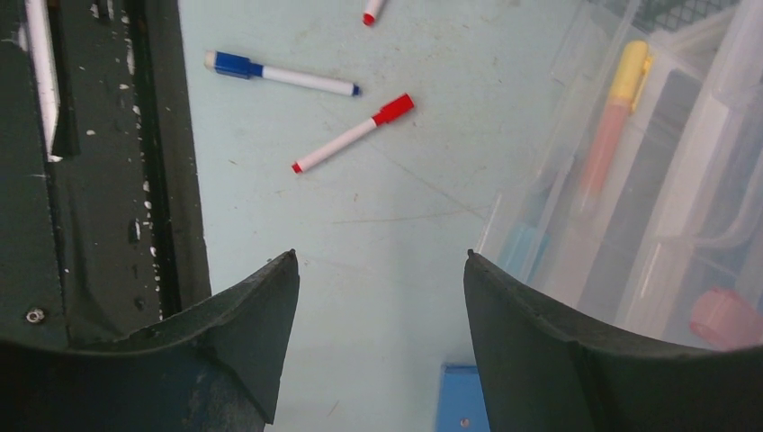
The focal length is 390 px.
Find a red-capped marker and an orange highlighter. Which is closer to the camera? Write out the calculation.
Red-capped marker: at (399, 107), depth ~ 30.0 cm
Orange highlighter: at (634, 67), depth ~ 24.6 cm
Depths: 24.6 < 30.0
Closer to the camera: orange highlighter
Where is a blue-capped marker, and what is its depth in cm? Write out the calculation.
Location: (231, 65)
Endpoints: (205, 59), (359, 90)
Span in the image = sqrt((359 - 205)**2 + (90 - 59)**2) = 157 px
Real span ~ 11.1 cm
Distance = focal length * real span / span in the image = 390 * 11.1 / 157 = 27.6 cm
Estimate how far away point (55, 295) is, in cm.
26.1
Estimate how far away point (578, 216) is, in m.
0.246
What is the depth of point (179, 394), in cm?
6.2
